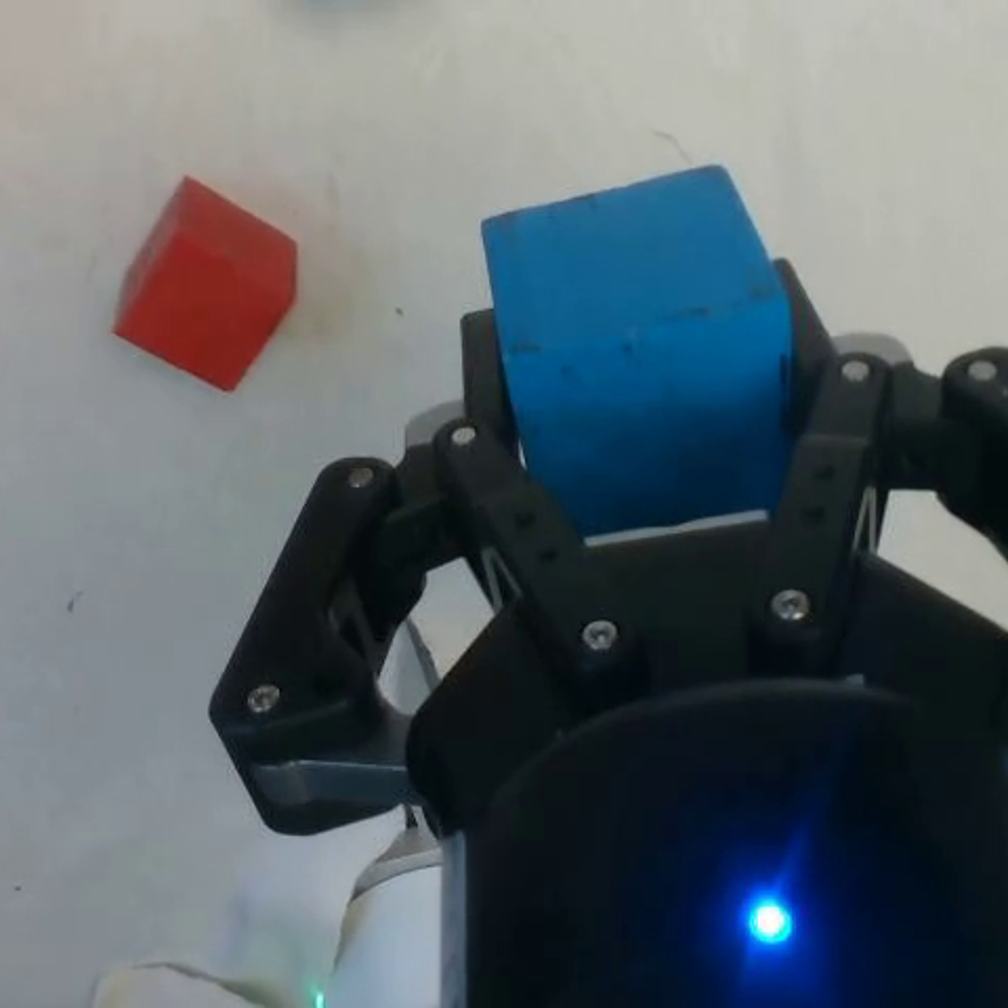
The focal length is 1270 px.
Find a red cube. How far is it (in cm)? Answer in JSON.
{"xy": [208, 288], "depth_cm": 45.9}
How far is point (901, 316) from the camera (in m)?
0.553
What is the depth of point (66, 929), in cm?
73.8
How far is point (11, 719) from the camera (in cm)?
63.8
